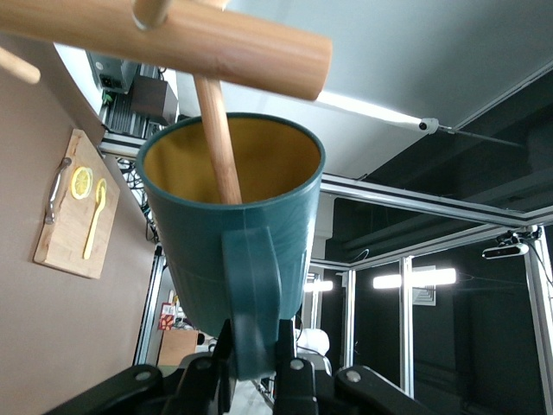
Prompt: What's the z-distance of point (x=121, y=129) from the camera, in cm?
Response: 76.3 centimetres

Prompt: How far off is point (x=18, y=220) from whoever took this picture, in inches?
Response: 18.2 inches

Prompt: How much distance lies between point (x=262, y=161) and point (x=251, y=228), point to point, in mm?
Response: 73 millimetres

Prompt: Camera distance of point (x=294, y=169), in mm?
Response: 173 millimetres

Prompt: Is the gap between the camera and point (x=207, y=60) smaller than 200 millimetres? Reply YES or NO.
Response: YES

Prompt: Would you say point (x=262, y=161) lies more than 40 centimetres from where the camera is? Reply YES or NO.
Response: NO

